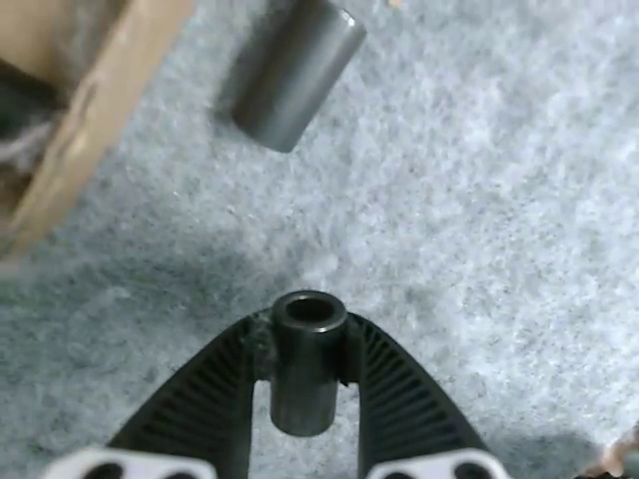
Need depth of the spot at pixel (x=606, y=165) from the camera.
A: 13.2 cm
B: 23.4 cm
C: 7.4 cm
A
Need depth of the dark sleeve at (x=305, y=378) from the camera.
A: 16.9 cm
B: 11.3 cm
B
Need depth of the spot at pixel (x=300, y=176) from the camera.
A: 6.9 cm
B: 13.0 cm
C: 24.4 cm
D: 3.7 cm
B
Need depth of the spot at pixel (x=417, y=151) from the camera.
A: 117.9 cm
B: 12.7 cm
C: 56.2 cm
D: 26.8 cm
B
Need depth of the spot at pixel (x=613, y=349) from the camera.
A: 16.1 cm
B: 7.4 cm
A
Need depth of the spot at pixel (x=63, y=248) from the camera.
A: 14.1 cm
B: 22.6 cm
A
